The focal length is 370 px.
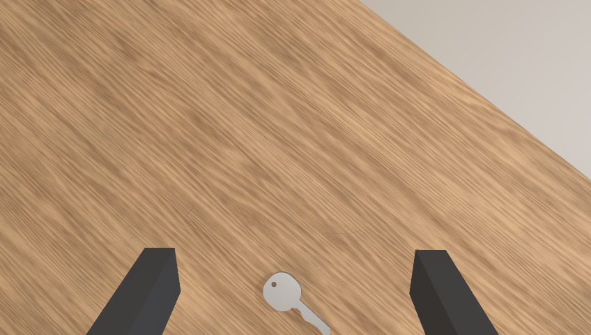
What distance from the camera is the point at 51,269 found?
307 mm

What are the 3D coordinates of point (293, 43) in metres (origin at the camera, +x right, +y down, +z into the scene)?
(-0.002, -0.097, 0.290)

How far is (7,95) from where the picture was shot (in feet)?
1.033

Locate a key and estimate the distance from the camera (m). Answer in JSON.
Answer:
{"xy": [290, 299], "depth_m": 0.282}

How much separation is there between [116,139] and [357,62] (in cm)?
20.2

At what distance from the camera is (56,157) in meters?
0.309

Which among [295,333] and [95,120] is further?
[95,120]

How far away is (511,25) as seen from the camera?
0.923 meters

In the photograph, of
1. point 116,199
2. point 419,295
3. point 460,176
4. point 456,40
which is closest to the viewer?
point 419,295

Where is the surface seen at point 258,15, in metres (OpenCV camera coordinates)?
(-0.029, -0.120, 0.294)

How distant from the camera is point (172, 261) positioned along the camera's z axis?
14.6 centimetres

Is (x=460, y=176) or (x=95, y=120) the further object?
(x=95, y=120)

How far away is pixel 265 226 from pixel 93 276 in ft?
0.486

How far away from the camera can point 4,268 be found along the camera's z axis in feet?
1.020

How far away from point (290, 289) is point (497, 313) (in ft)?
0.495

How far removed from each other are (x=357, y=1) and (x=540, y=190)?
0.194m

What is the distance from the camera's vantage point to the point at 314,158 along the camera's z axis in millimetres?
286

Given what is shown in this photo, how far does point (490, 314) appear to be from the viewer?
270 millimetres
